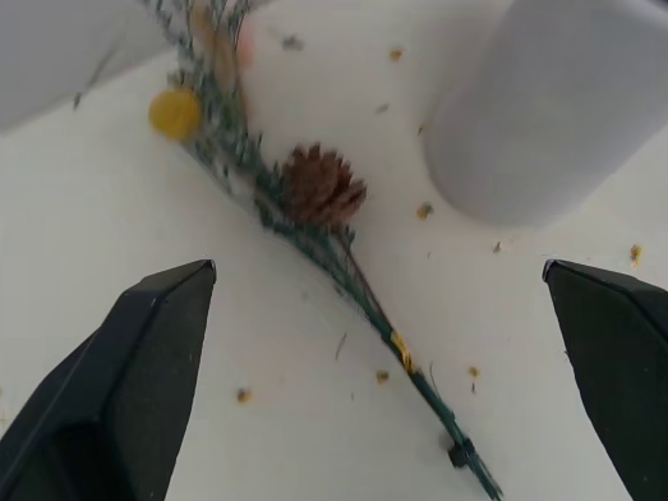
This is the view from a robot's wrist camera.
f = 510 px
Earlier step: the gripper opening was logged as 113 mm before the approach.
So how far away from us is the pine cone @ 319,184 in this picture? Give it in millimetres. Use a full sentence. The pine cone @ 319,184 sits 227 millimeters from the camera.
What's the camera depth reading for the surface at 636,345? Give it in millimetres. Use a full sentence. The distance from the camera to the surface at 636,345 is 75 millimeters.
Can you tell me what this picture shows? A sprig of dried greenery with a pine cone and a yellow ball-shaped flower lies on a pale surface between two dark gripper fingers, with a pale rounded object nearby and small bits scattered about.
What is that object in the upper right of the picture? It is a plain, pale grey or white object with a rounded end, possibly a cup or vase.
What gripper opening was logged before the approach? 113 mm
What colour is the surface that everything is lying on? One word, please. White
